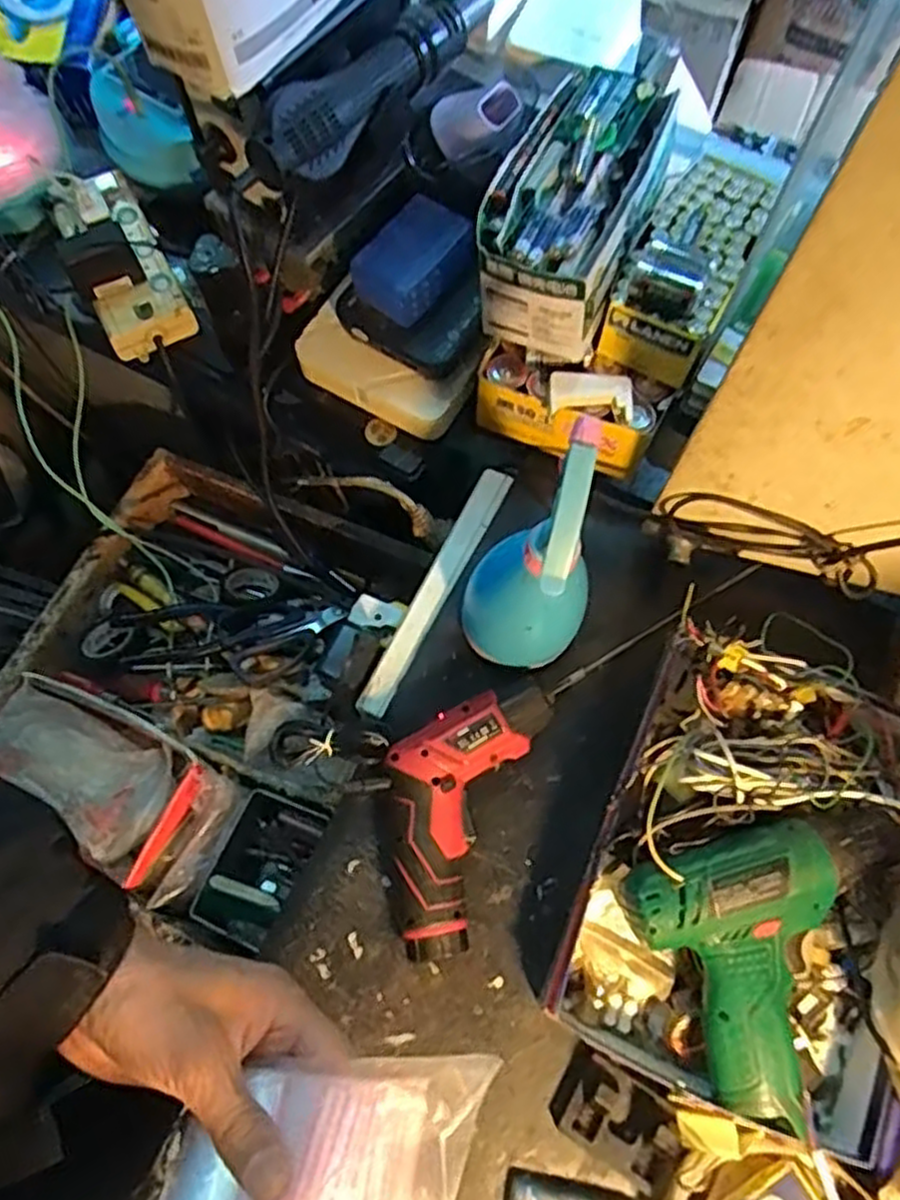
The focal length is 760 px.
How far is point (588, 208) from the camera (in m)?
0.505
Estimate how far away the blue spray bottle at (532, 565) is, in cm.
47.5
